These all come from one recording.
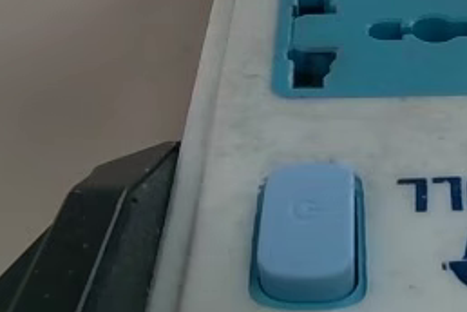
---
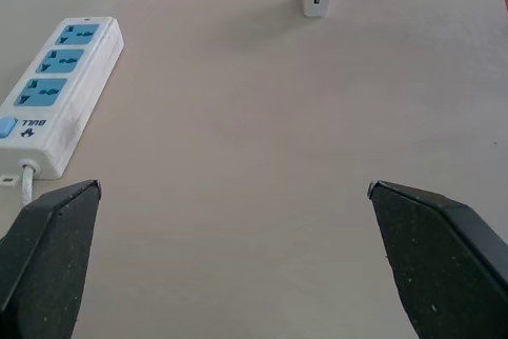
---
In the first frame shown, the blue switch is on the right.
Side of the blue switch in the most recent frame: left.
